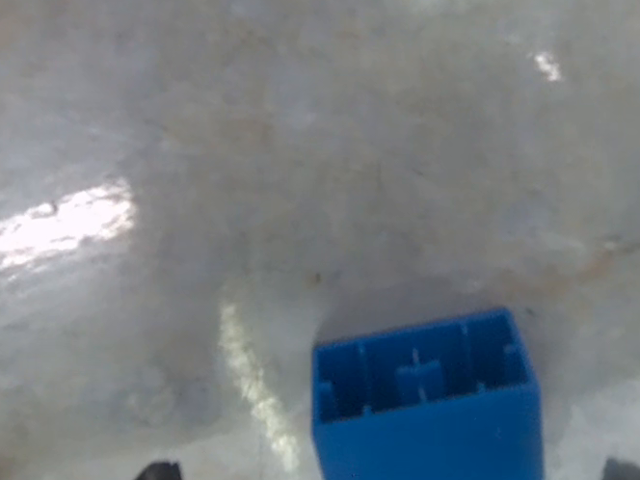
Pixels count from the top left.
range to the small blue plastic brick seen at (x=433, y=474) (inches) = 3.8
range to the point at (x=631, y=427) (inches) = 4.6
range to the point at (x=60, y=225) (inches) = 3.7
